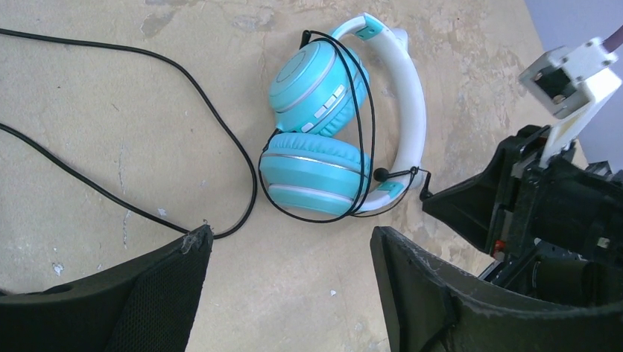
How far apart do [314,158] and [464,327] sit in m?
0.160

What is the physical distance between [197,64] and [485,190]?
0.261 meters

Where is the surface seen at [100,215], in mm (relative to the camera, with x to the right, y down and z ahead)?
(-149, 28, 225)

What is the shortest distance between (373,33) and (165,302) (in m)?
0.278

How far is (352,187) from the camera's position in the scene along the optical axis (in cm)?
23.5

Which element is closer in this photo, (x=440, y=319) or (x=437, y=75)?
(x=440, y=319)

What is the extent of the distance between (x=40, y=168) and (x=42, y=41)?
0.295 ft

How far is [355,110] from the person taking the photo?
0.247 metres

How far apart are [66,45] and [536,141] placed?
352 millimetres

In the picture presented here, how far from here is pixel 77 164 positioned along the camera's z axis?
22.4 cm

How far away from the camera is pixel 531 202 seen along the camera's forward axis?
0.716ft

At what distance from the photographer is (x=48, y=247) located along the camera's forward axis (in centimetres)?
21.0

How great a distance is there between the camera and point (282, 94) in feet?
0.797

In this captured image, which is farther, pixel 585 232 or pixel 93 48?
pixel 93 48

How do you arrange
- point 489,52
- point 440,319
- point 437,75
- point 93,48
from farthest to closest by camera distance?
point 489,52 > point 437,75 > point 93,48 > point 440,319

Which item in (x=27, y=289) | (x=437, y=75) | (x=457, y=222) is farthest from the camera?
(x=437, y=75)

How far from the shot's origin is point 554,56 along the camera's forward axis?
0.638 feet

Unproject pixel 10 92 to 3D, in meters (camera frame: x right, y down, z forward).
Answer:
(-0.199, -0.055, 0.213)

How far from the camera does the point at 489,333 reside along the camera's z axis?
0.063 m

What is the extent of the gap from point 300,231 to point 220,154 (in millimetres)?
97

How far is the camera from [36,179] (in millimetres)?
213

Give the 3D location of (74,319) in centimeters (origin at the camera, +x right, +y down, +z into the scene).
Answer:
(-4.8, 2.9, 6.4)

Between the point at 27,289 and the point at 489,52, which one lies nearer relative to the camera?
the point at 27,289
